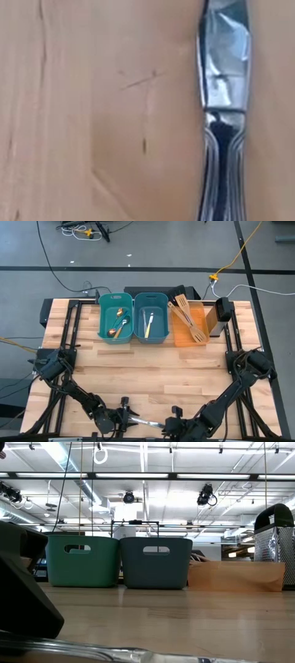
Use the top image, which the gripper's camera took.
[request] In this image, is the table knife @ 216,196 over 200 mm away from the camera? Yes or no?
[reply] no
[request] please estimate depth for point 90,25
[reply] roughly 156 mm
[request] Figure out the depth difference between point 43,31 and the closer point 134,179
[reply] roughly 45 mm
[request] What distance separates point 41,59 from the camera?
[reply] roughly 143 mm
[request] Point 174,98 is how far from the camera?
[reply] roughly 129 mm
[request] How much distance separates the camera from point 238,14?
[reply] roughly 145 mm
